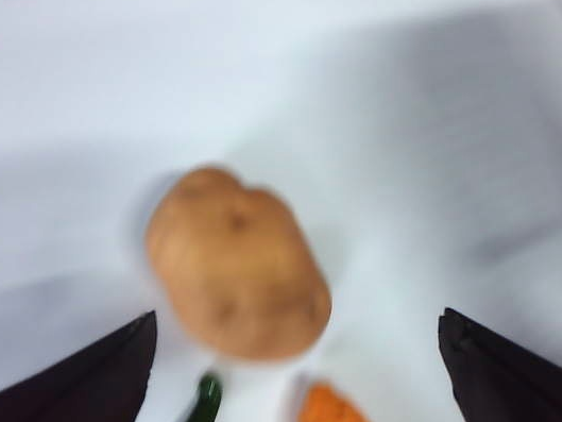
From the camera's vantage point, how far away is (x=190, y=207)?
198 mm

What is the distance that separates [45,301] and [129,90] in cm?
11.7

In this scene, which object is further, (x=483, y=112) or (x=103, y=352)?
(x=483, y=112)

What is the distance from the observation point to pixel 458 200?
316mm

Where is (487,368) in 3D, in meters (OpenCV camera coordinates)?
(0.045, 0.034, 0.103)

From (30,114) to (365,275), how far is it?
195 mm

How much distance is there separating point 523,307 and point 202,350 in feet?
0.676

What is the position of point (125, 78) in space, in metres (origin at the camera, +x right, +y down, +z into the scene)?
(-0.084, -0.072, 0.268)

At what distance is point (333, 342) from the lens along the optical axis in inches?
10.23

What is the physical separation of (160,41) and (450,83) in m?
0.200

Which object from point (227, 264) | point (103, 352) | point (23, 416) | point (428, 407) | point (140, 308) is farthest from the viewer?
point (428, 407)

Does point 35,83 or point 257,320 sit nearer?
point 257,320

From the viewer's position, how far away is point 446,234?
305 mm

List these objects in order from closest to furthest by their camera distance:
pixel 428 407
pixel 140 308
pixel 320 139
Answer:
1. pixel 140 308
2. pixel 428 407
3. pixel 320 139

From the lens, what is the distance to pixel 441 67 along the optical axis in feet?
1.143

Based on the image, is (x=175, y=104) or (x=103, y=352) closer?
(x=103, y=352)

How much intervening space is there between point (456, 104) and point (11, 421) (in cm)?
33.0

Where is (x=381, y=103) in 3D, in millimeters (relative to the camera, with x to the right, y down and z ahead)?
(67, -71, 322)

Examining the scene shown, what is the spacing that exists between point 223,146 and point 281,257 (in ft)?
0.326

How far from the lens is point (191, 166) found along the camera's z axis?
0.265 metres

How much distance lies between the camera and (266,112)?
29.1 centimetres

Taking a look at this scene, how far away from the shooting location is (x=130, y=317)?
23.2 cm

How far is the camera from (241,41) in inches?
11.85
